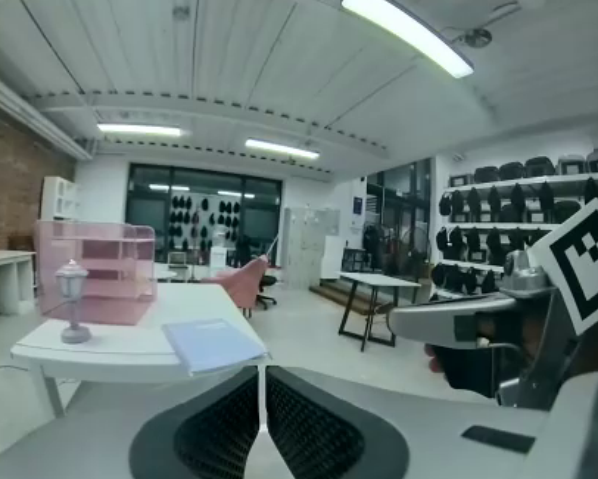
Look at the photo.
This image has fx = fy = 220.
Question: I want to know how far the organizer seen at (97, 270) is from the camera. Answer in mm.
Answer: Approximately 446 mm.

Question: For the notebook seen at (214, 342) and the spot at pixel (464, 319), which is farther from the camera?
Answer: The notebook seen at (214, 342) is the more distant one.

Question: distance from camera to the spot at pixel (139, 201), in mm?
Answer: 3988 mm.

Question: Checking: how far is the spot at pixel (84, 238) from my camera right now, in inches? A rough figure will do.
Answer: Roughly 17 in.

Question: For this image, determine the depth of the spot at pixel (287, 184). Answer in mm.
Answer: Around 5082 mm.

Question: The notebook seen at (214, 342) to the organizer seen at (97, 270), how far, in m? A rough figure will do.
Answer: Estimated: 0.38 m.

